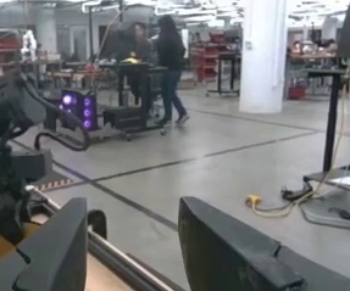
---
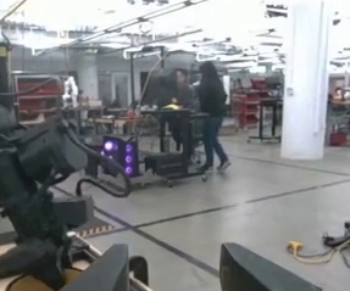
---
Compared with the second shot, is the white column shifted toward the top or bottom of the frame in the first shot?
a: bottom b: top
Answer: b
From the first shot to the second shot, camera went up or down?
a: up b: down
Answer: a
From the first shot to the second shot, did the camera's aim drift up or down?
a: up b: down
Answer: a
